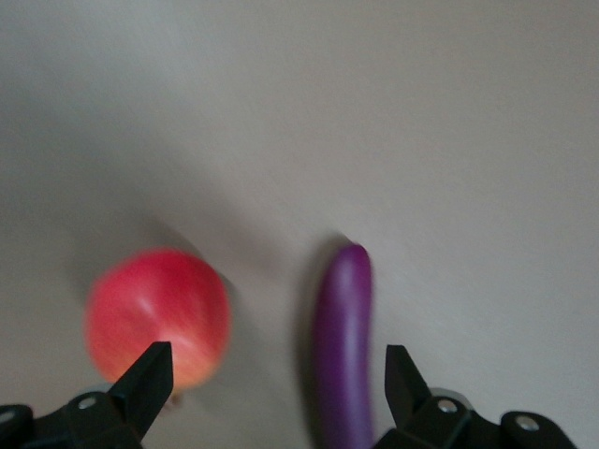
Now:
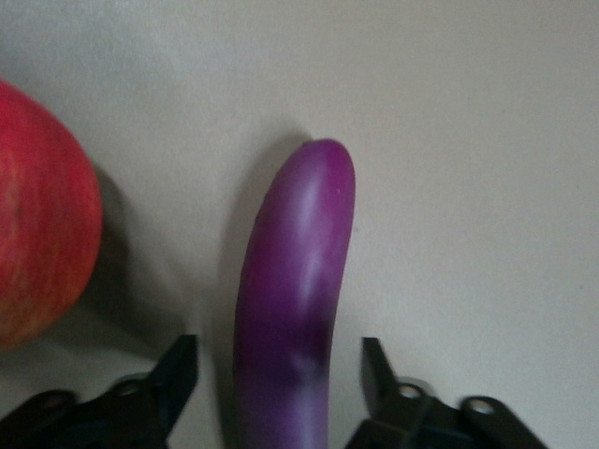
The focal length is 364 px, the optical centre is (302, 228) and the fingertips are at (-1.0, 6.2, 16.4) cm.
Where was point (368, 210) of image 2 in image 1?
[385, 275]
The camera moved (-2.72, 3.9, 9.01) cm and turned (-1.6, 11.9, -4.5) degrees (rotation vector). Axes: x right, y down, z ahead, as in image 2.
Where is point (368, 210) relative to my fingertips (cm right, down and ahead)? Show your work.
Same point in image 1: (385, 275)
Lens distortion: small
With the camera's turn undone = (385, 275) rotated by (1.6, -11.9, 4.5) degrees = (305, 267)
Parallax in x = 305 - 368 = -63 px
Pixels from centre = 305 - 302 = 3 px
Depth = (focal length * move right - pixels from centre * move ahead) / parallax = (364 * (-2.72) - 3 * 9.01) / (-63) = (-990.08 - 27.03) / (-63) = -1017.11 / (-63) = 16.1 cm
Right of the camera = (x - centre x) * depth / focal length = (368 - 302) * 16.1 / 364 = 2.9 cm
Down from the camera = (y - centre y) * depth / focal length = (210 - 228) * 16.1 / 364 = -0.8 cm
Offset = (right, down, depth) - fingertips = (2.9, -0.8, 16.1) - (-1.0, 6.2, 16.4) = (3.9, -7.0, -0.3) cm
Would closing now pinch that exact spot? no
